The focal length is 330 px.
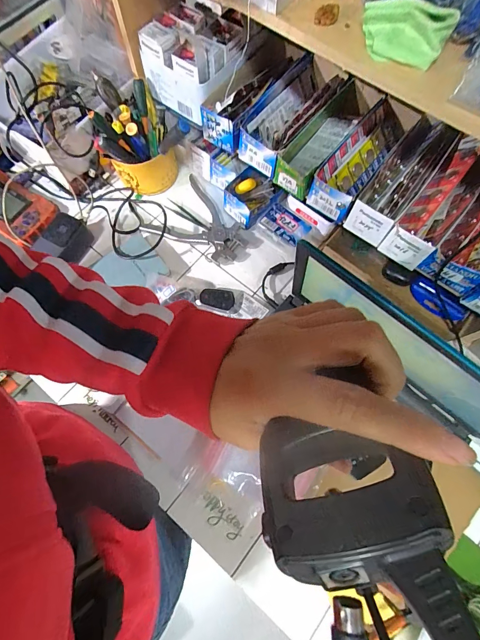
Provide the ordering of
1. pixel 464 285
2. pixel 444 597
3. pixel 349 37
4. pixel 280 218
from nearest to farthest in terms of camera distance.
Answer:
1. pixel 444 597
2. pixel 349 37
3. pixel 464 285
4. pixel 280 218

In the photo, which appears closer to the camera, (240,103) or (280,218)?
(240,103)

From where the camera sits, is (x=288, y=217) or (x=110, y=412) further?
(x=288, y=217)

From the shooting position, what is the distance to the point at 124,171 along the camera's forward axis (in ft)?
1.858

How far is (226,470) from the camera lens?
0.451m

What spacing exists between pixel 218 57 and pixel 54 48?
0.327 meters

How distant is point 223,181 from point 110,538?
0.560m

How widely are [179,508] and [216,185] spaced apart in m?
0.547

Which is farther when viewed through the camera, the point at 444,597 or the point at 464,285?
the point at 464,285

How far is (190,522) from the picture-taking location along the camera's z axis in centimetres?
45.3

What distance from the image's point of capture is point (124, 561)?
286 mm

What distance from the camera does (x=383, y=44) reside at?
0.321 meters

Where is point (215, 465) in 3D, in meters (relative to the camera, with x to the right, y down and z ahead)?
(-0.035, 0.202, 0.457)

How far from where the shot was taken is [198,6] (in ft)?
1.608

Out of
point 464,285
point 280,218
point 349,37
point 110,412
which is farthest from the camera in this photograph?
point 280,218

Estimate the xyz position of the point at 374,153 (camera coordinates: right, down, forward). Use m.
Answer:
(0.198, -0.244, 0.495)

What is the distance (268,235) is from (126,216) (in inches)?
10.68

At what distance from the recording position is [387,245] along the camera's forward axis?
458 mm

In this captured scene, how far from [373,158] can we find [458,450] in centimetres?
48.8

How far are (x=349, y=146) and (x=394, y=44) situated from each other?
16.2 centimetres

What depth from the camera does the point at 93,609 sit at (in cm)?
24.1

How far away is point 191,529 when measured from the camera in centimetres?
45.1

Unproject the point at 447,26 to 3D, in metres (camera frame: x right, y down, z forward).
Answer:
(0.184, -0.261, 0.301)
